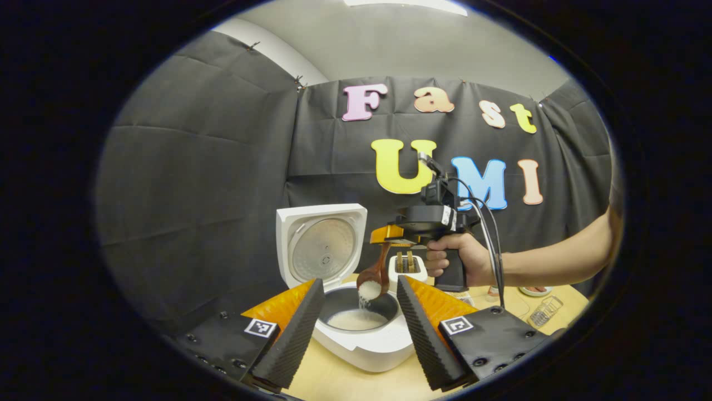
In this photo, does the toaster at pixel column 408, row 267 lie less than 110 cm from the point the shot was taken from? yes
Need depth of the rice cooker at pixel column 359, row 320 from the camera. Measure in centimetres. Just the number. 45.5
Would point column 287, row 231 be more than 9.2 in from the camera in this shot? yes
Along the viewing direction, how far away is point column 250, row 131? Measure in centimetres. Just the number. 70.8
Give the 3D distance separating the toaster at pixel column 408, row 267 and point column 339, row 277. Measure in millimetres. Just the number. 276
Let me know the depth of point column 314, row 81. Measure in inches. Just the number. 64.7
